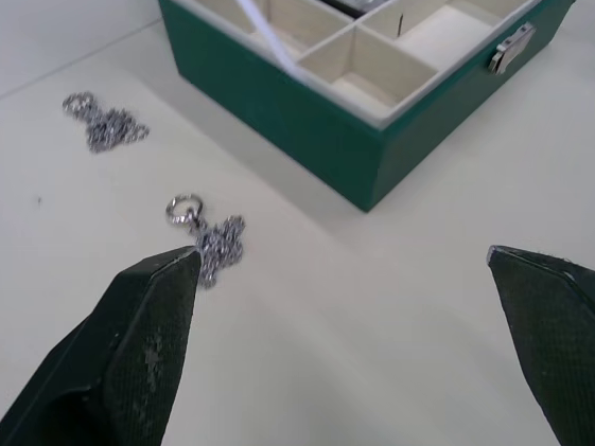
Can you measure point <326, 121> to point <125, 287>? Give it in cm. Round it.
15 cm

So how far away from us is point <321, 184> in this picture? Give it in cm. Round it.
24 cm

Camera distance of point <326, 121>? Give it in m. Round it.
0.20 m

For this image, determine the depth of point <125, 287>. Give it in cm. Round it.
7 cm

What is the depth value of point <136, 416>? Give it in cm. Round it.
6 cm

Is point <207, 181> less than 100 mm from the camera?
no

